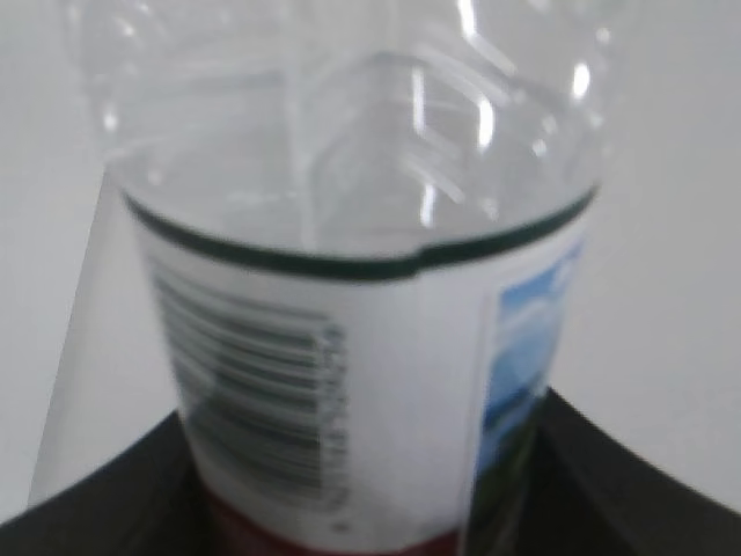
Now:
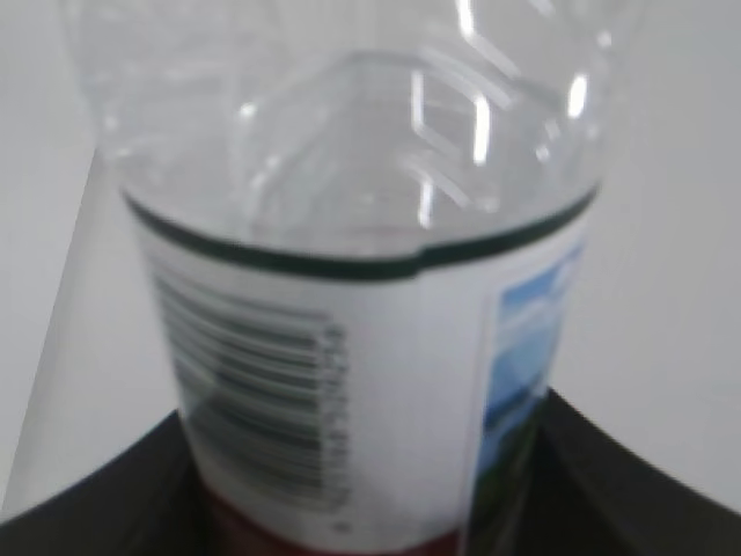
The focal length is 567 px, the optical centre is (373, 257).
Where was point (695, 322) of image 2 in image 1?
[708, 316]
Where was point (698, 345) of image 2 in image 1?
[712, 340]
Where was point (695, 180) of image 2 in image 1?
[704, 172]
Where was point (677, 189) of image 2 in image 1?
[686, 182]
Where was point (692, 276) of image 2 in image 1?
[704, 269]
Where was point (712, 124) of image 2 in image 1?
[720, 116]
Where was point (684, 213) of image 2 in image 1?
[694, 206]
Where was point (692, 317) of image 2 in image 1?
[706, 312]
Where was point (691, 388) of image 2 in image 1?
[707, 383]
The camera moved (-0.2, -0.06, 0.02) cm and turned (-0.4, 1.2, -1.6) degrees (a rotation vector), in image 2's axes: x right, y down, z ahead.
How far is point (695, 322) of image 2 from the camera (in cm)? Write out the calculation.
In image 1: (708, 316)
Lens distortion: small
With the camera's turn undone = (708, 316) rotated by (0.4, -1.2, 1.6) degrees = (690, 320)
Parallax in x = 690 - 695 = -5 px, too small to triangulate
Depth ≈ 24.8 cm
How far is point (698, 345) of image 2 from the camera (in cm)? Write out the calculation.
In image 1: (712, 340)
Lens distortion: small
With the camera's turn undone = (712, 340) rotated by (0.4, -1.2, 1.6) degrees = (693, 344)
Parallax in x = 693 - 698 = -5 px, too small to triangulate
Depth ≈ 24.6 cm
